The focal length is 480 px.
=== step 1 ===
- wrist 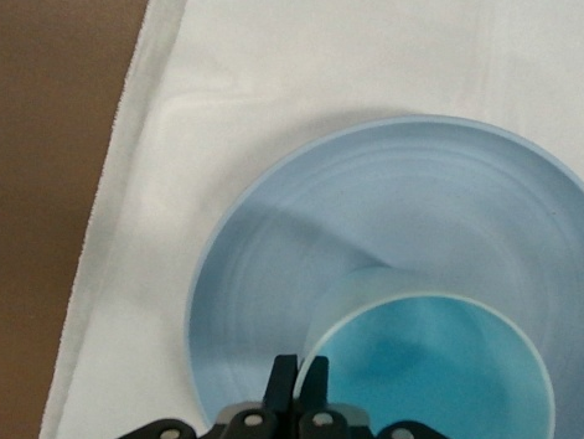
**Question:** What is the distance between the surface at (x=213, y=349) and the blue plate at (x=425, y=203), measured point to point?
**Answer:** About 0.12 m

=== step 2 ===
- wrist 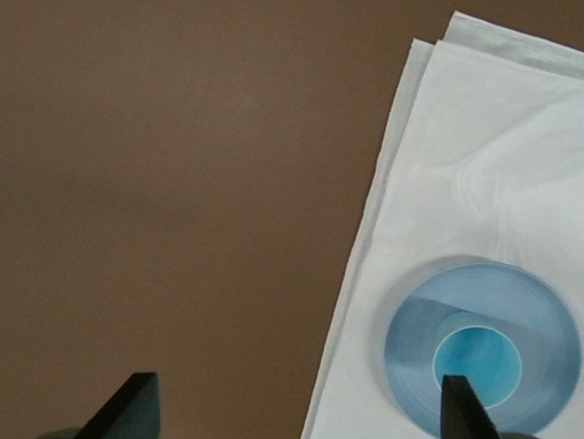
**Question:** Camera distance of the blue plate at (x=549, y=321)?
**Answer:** About 0.47 m

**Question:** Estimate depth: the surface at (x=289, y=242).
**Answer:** About 0.52 m

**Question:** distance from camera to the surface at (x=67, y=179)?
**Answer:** About 0.56 m

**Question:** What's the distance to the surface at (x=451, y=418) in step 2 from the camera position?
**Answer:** About 0.13 m

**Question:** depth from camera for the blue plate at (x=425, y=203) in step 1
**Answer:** About 0.21 m

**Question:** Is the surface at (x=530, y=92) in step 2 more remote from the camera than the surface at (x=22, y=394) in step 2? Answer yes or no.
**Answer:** No

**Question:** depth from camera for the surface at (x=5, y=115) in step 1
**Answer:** About 0.22 m

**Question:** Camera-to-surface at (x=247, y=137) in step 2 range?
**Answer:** About 0.52 m

